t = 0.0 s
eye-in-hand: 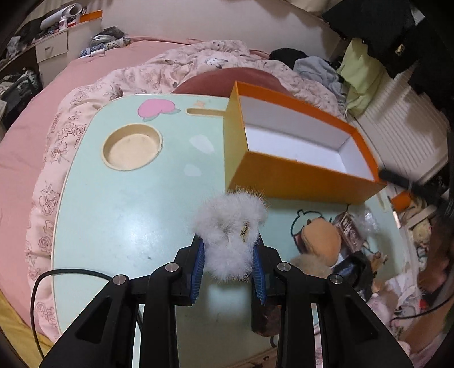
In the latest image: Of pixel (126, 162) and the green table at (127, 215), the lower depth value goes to the green table at (127, 215).
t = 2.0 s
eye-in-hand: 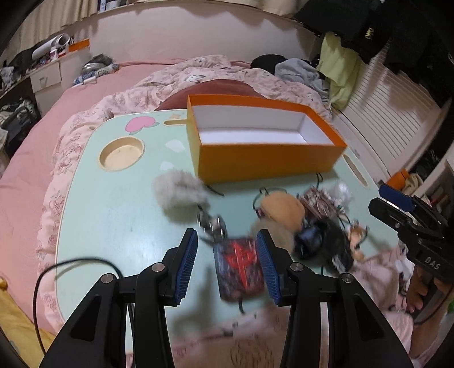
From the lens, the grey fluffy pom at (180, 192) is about 165 mm away.
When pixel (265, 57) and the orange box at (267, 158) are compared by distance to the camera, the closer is the orange box at (267, 158).
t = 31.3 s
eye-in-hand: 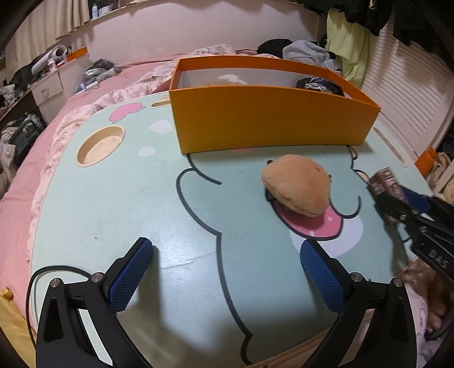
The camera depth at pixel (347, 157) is 176 mm.
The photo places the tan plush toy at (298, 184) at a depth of 110 mm.
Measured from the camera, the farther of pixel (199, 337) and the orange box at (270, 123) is the orange box at (270, 123).
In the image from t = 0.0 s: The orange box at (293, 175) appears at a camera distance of 158 mm.
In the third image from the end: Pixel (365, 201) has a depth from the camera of 252 mm.
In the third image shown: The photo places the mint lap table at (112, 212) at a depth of 125 mm.
